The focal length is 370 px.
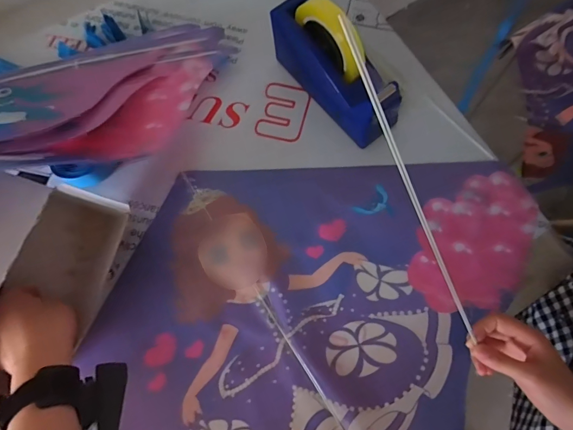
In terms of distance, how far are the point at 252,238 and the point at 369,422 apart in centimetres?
26.6

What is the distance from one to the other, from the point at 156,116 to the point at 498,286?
20.15 inches

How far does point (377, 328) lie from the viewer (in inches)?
17.79

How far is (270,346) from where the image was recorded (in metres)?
0.46

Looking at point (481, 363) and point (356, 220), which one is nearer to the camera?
point (481, 363)

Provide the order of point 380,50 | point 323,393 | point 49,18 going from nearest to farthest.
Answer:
point 323,393 < point 380,50 < point 49,18

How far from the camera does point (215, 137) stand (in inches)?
21.59

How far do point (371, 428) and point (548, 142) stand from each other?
0.57 metres

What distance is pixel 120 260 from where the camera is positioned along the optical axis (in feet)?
1.67

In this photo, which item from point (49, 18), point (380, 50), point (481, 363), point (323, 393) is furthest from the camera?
point (49, 18)

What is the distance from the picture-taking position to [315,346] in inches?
17.76

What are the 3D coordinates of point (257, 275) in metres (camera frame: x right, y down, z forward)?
(-0.036, 0.078, 0.482)

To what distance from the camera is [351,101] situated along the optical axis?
472 millimetres

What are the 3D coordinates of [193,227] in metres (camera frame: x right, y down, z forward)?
(-0.122, 0.016, 0.515)

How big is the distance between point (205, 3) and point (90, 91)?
278 mm

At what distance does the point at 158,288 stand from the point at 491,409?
30.39 inches

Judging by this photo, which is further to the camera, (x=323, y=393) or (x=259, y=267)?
(x=259, y=267)

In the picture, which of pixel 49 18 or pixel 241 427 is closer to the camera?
pixel 241 427

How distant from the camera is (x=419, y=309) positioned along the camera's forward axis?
0.45 metres

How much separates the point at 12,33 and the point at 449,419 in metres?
0.93

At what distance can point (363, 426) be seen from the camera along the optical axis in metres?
0.42

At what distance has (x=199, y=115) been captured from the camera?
56.3 centimetres

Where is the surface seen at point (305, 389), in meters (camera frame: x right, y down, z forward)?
(0.024, 0.209, 0.441)
